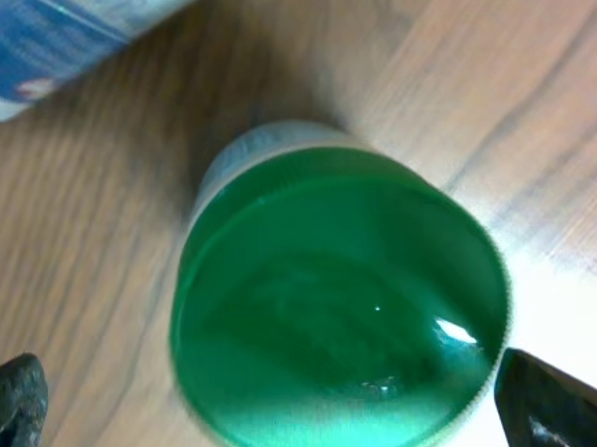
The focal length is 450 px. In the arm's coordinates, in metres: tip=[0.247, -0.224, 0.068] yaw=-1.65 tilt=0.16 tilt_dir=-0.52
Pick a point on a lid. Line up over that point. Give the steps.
Lid: at (338, 307)
Where the gripper would land: (262, 392)
Error right in the image ≈ 0.013 m
Error up in the image ≈ 0.023 m
Image right, in the arm's axes = (cos(yaw), sin(yaw)) = (cos(-1.65), sin(-1.65)) = (-0.079, -0.997)
Image up, in the arm's axes = (-sin(yaw), cos(yaw)) = (0.997, -0.079)
Move = error right · image right + error up · image up = 0.013 · (-0.079, -0.997) + 0.023 · (0.997, -0.079) = (0.022, -0.015) m
Goal = tip + move = (0.247, -0.224) + (0.022, -0.015) = (0.269, -0.239) m
Length of the move = √(0.022² + (-0.015)²) = 0.027 m
Lined up before the move (within 0.02 m)? 0.027 ≥ 0.02, so no
